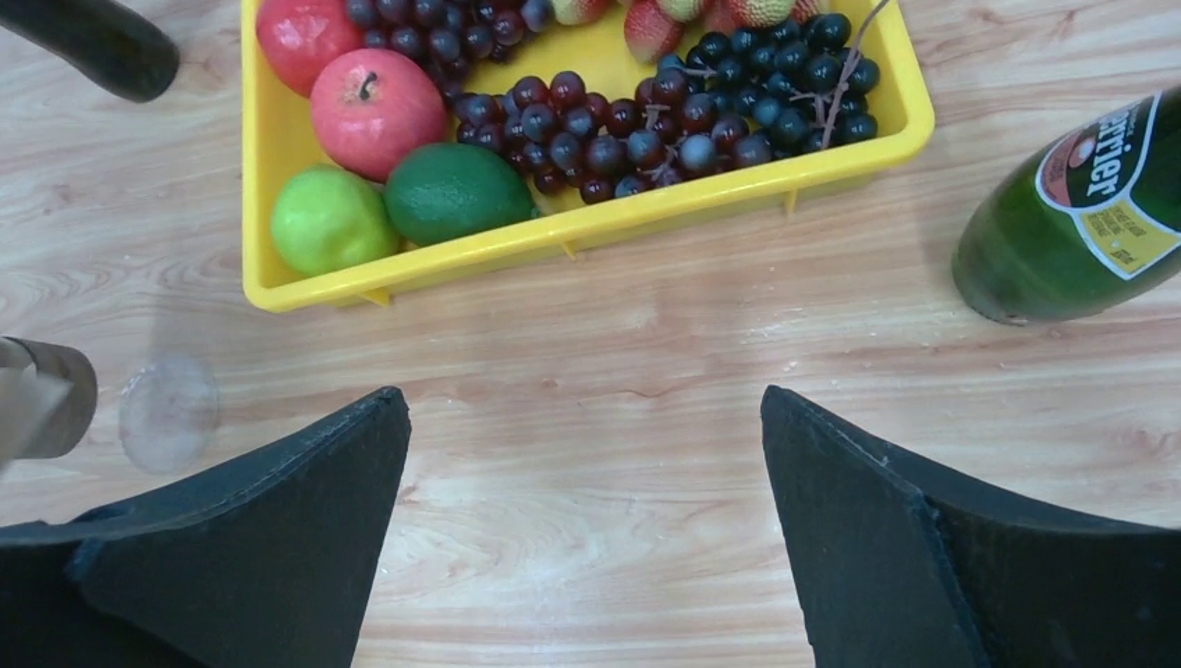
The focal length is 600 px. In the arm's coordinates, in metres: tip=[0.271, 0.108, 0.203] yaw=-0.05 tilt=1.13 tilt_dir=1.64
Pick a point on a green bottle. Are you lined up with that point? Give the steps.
Green bottle: at (1071, 235)
Going straight down, the gripper lands at: (660, 443)
Offset right in the image: about 0.161 m
Offset up in the image: about 0.065 m
Image right, in the arm's axes = (cos(yaw), sin(yaw)) = (cos(-0.05), sin(-0.05)) = (0.999, -0.050)
Image up, in the arm's axes = (-sin(yaw), cos(yaw)) = (0.050, 0.999)
Move = offset right * image right + offset up * image up = 0.161 * (0.999, -0.050) + 0.065 * (0.050, 0.999) = (0.164, 0.057) m
Target = tip + move = (0.271, 0.108) + (0.164, 0.057) = (0.435, 0.165) m
Distance to move = sqrt(0.164^2 + 0.057^2) = 0.174 m
Lined up (within 0.02 m)? 0.174 >= 0.02, so no
